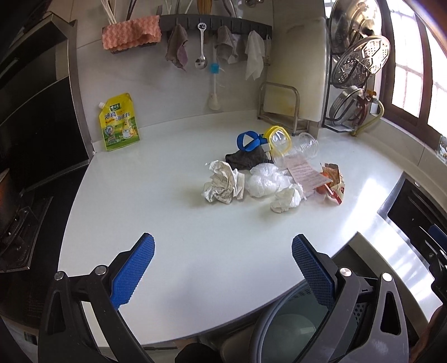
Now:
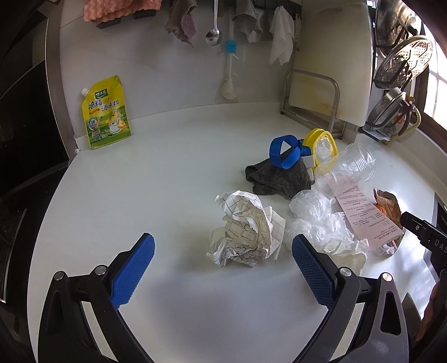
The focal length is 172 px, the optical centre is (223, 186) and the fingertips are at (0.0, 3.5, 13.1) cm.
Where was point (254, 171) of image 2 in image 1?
[230, 155]
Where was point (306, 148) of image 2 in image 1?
[264, 139]
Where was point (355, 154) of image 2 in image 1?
[301, 139]
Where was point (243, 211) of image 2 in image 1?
[219, 168]
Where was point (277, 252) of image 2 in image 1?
[242, 193]
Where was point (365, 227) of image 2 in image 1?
[305, 182]
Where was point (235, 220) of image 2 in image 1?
[215, 173]
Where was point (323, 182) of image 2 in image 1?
[278, 160]
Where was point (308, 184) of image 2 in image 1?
[265, 161]
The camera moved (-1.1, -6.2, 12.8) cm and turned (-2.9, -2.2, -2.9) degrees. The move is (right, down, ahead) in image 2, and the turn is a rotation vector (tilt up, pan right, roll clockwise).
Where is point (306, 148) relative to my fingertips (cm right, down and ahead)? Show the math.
Same point in image 1: (264, 139)
Lens distortion: too large to triangulate
Depth: about 22.4 cm
Right of the camera: about 12.1 cm
Down from the camera: about -5.6 cm
From the fingertips = (right, down, depth) - fingertips = (12.1, -5.6, 22.4) - (0.0, 3.5, 13.1) = (12.1, -9.1, 9.3) cm
Between the fingers? no
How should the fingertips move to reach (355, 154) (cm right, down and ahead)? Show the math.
Same point in image 1: (301, 139)
Lens distortion: too large to triangulate
Depth: about 20.1 cm
Right of the camera: about 20.1 cm
Down from the camera: about -5.0 cm
From the fingertips = (right, down, depth) - fingertips = (20.1, -5.0, 20.1) - (0.0, 3.5, 13.1) = (20.1, -8.5, 7.0) cm
Between the fingers? no
